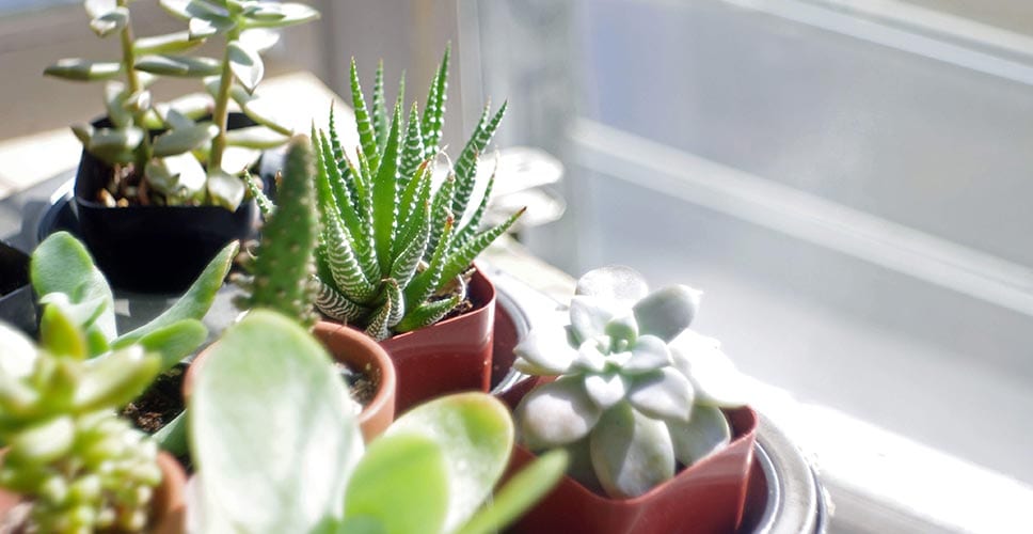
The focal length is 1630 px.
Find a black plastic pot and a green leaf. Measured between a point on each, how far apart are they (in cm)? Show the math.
Black plastic pot: at (156, 233), depth ≈ 64.7 cm
Green leaf: at (386, 197), depth ≈ 55.0 cm
Gap across the image ≈ 10.0 cm
Depth gap = 64.7 − 55.0 = 9.7 cm
Total distance = √(gap across the image² + depth gap²) = √(10.0² + 9.7²) = 13.9 cm
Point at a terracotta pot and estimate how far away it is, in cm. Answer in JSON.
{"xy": [351, 357], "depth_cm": 50.8}
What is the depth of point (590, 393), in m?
0.479
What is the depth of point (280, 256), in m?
0.435
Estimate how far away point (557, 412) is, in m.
0.481
